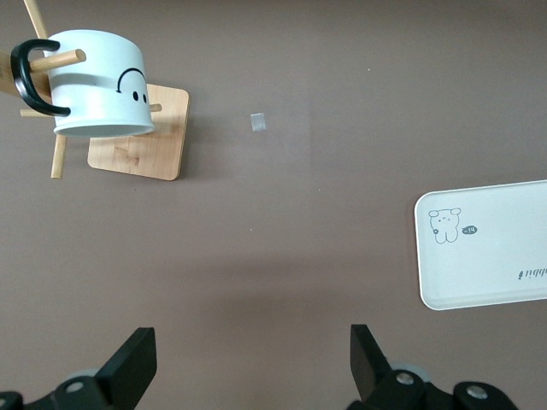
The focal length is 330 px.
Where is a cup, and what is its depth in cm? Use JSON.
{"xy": [99, 94], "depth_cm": 29.7}
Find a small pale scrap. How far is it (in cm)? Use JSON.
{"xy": [257, 119], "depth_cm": 58.6}
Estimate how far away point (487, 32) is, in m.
0.580
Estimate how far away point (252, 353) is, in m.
0.615
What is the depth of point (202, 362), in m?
0.615
